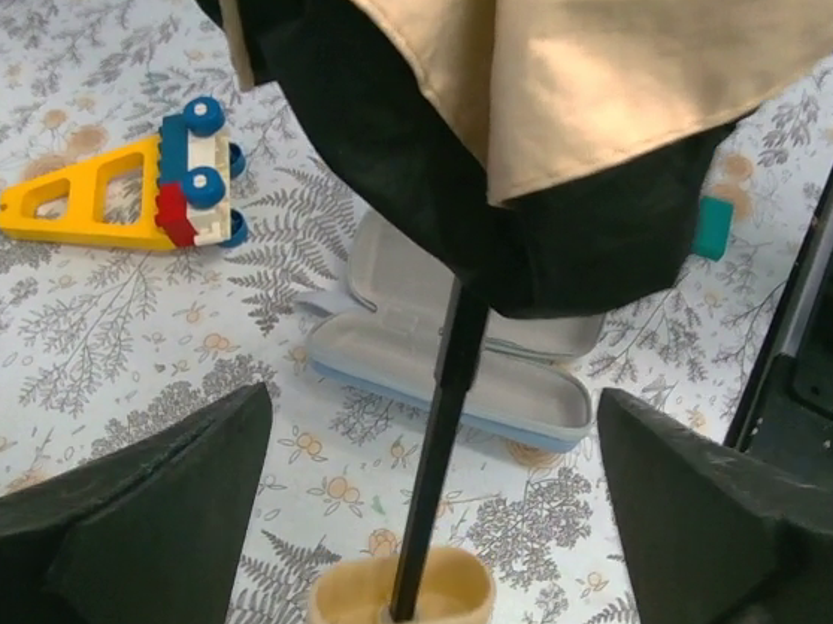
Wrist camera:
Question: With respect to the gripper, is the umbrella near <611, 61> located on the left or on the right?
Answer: Right

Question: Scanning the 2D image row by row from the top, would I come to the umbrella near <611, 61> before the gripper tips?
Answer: Yes

